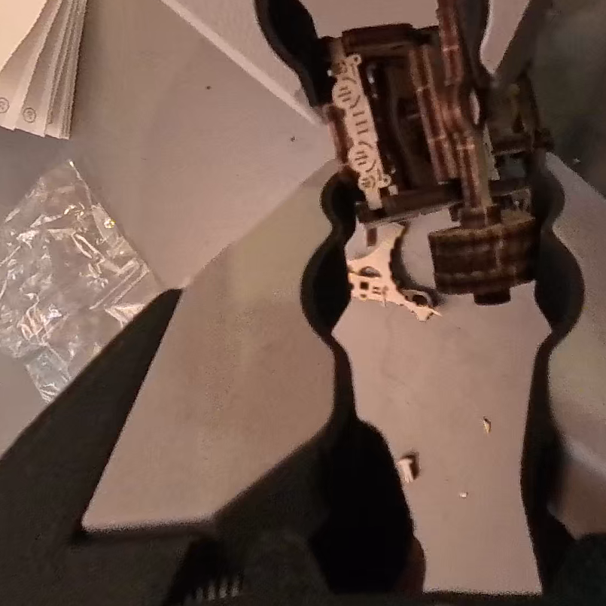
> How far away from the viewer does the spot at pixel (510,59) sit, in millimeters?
100
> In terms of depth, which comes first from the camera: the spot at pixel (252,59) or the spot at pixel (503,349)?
spot at pixel (252,59)
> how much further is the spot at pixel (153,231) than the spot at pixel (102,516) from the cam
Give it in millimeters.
213
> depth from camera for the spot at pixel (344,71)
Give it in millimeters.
110
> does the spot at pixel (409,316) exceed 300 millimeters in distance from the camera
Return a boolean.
false
